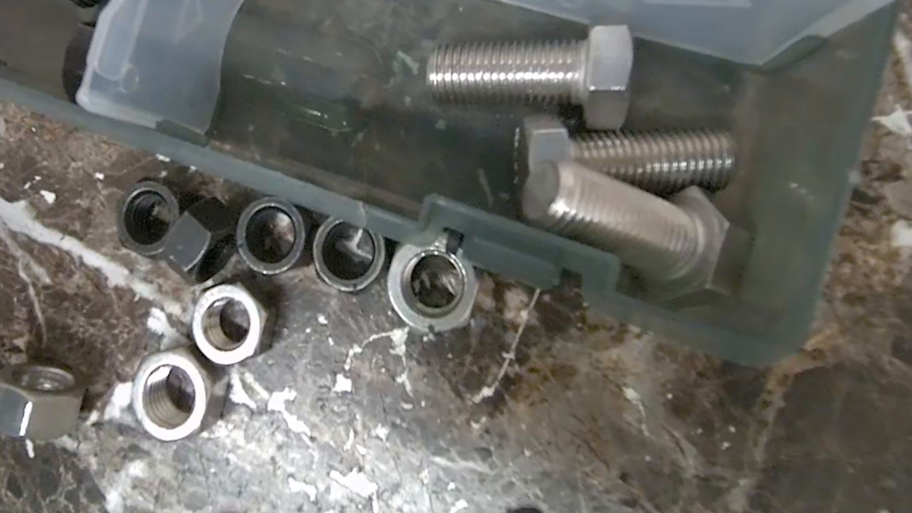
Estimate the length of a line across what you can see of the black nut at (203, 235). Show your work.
Real span ≈ 2.1 cm
Edges: (177, 271), (227, 205)
Span in the image = √((227 - 177)² + (271 - 205)²) = 83 px
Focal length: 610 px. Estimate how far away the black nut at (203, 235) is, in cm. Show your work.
Depth = focal length × real span / span in the image = 610 × 2.1 / 83 = 15.4 cm
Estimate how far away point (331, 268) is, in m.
0.166
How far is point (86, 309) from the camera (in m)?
0.191
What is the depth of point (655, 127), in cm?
15.9
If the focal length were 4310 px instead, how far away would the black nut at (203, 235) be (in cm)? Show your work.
Depth = focal length × real span / span in the image = 4310 × 2.1 / 83 = 109.0 cm
